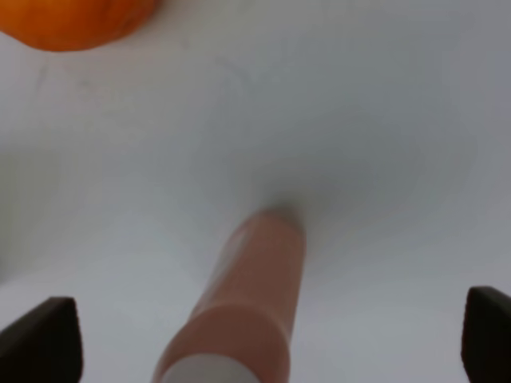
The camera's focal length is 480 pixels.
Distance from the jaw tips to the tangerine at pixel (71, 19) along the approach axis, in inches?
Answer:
The tangerine at pixel (71, 19) is 2.5 inches ahead.
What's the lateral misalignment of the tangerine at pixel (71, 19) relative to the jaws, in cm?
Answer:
Probably 6.2 centimetres to the left.
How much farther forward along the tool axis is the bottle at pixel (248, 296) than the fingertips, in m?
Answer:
Close to 0.027 metres.
